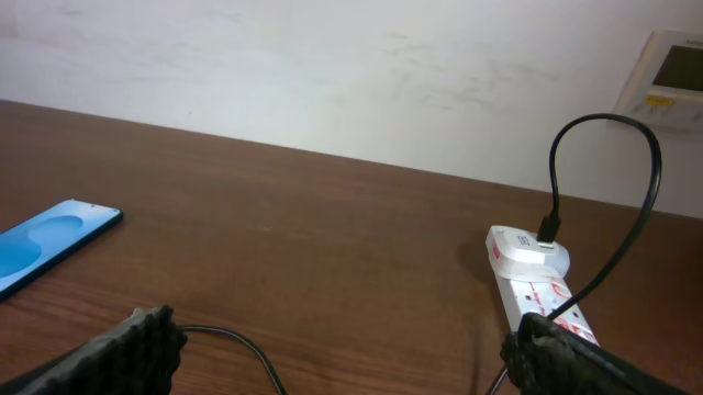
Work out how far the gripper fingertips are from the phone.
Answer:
The fingertips are 15.1 inches from the phone.
